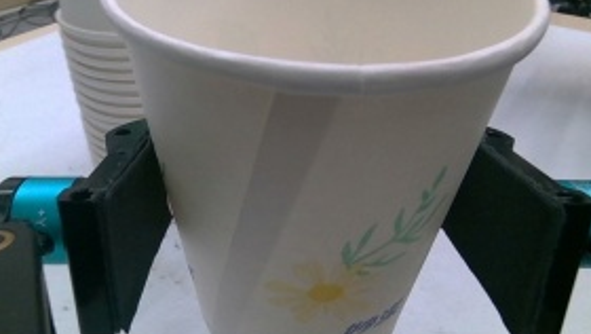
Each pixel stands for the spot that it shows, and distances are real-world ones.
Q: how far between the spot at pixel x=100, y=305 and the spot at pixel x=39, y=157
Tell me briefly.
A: I'd say 23.4cm.
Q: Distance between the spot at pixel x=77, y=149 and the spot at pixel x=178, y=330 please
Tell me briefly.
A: 15.2cm or so.
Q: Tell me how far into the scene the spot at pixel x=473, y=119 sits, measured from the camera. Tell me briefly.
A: Somewhere near 6.6cm.
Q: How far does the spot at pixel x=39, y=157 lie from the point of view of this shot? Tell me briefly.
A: That's 27.1cm.
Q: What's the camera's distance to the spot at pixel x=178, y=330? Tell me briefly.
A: 18.6cm or so.
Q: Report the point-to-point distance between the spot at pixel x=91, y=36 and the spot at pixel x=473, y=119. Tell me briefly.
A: Looks like 15.7cm.
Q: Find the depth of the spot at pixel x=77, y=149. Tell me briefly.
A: Approximately 28.0cm.
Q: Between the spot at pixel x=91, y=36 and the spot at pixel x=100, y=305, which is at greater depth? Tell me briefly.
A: The spot at pixel x=91, y=36 is further.
